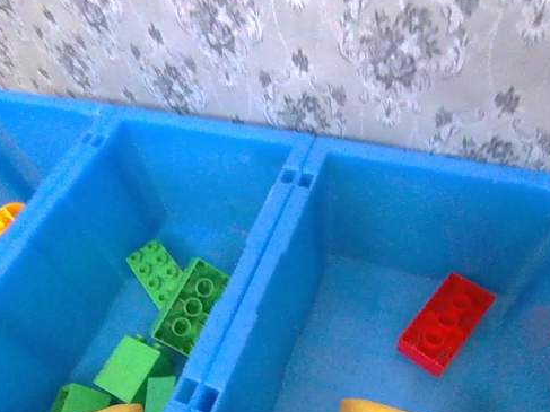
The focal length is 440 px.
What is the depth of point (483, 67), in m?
0.214
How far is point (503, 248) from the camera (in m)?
0.263
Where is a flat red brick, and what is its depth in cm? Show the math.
Position in the image: (445, 322)
Endpoints: (416, 362), (472, 283)
Apparent size = sqrt((472 - 416)^2 + (362 - 283)^2) = 97 px
True size: about 6.5 cm
Distance from the camera = focal length * true size / apparent size = 440 * 6.5 / 97 = 29.5 cm
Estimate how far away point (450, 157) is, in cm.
24.6
